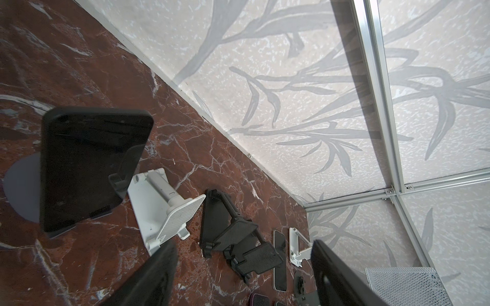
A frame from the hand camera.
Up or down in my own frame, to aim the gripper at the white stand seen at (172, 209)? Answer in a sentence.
To aim directly at the white stand seen at (172, 209), the end effector must shift, in its own frame, down.
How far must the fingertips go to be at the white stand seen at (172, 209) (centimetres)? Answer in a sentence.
Distance from the claw tips to the white stand seen at (172, 209) is estimated at 15.6 centimeters.
